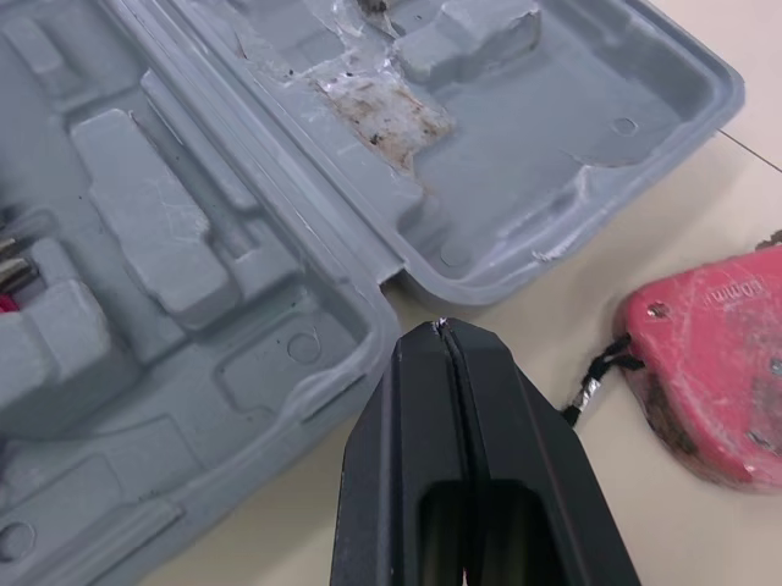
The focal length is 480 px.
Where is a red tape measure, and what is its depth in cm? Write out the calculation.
Location: (715, 368)
Endpoints: (698, 267), (698, 476)
Apparent span = 476 - 267 = 209 px
Real span ≈ 5.2 cm
Depth = focal length × real span / apparent span = 480 × 5.2 / 209 = 11.9 cm
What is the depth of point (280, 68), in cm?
13.7
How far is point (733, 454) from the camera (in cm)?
10.7
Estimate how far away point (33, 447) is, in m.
0.107
